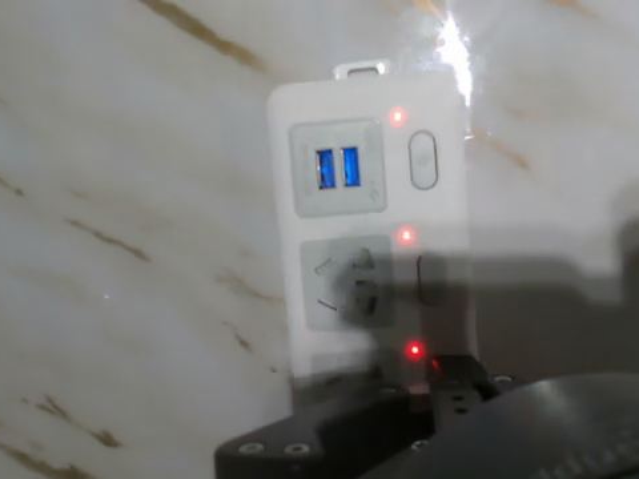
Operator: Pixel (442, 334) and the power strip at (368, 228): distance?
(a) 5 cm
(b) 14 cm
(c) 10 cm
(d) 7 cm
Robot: a
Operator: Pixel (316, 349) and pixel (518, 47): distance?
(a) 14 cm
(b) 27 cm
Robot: a
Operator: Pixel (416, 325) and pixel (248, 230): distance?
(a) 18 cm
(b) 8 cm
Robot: b
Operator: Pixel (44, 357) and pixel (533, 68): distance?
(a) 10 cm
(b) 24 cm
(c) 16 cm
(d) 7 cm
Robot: b
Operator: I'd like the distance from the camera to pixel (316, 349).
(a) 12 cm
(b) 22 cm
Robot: b
